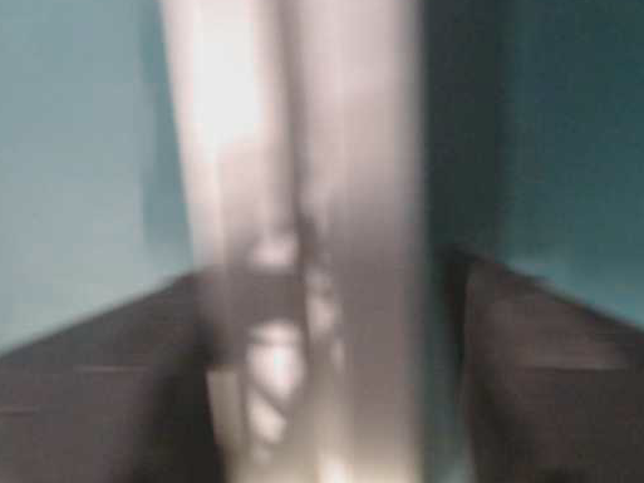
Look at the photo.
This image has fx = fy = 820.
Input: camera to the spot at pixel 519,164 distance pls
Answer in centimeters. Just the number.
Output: 16.5
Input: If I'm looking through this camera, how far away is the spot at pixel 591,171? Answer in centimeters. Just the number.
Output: 16.1
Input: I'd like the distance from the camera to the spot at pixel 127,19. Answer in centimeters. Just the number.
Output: 15.3
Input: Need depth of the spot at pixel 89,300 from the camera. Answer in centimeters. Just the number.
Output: 17.4
